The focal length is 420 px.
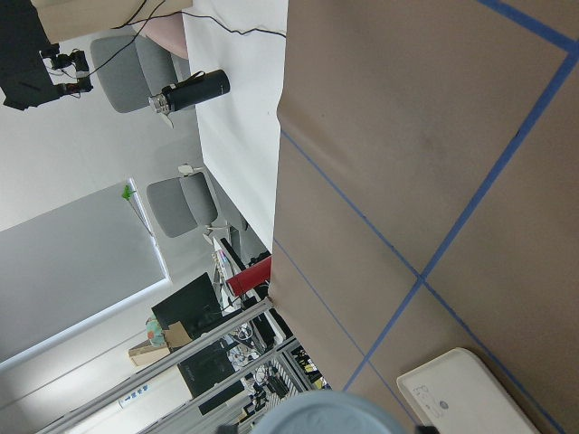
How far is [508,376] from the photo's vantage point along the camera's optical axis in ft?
1.926

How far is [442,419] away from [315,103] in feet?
2.102

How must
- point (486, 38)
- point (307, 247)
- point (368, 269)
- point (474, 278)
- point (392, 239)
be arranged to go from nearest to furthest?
point (486, 38) → point (474, 278) → point (392, 239) → point (368, 269) → point (307, 247)

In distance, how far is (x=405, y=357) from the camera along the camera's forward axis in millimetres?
824

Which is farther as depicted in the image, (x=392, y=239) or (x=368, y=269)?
(x=368, y=269)

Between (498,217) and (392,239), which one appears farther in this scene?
(392,239)

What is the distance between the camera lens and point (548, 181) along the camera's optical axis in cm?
41.0

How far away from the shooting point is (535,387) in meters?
0.552

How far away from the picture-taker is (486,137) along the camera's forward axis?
0.449m

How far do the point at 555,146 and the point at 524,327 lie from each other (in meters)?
0.248

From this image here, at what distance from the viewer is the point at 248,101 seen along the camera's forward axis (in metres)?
1.172

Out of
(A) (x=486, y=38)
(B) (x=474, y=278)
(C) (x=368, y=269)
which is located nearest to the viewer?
(A) (x=486, y=38)

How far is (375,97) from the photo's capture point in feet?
1.858

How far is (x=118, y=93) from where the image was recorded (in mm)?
2512

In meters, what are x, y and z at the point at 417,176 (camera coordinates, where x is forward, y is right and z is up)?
(0.566, 0.172, 0.053)

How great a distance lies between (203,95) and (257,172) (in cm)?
28.7

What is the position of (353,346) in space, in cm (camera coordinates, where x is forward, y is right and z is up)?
(102.8, 15.4, -32.2)

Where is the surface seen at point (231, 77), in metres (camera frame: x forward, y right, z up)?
(1.198, -0.170, 0.397)

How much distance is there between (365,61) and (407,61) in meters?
0.076

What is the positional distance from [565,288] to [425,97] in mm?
262

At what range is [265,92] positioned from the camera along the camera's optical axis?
1.065 meters

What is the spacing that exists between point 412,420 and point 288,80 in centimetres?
77.2

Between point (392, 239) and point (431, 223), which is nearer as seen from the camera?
point (431, 223)
